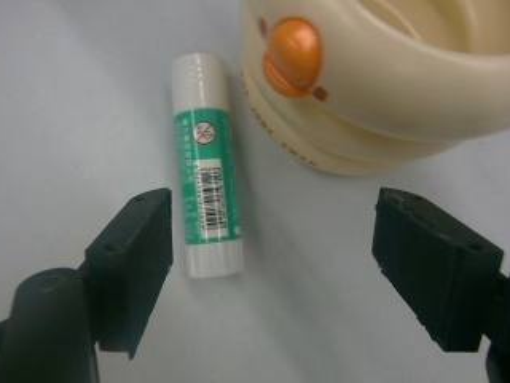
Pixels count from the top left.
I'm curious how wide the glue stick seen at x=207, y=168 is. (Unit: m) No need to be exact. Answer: 0.02m
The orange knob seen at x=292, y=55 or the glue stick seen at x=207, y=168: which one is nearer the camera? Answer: the orange knob
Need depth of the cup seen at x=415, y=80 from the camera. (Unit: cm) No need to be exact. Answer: 7cm
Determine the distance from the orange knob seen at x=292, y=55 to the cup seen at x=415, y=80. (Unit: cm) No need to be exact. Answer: 3cm
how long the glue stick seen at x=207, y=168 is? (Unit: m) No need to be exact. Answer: 0.09m
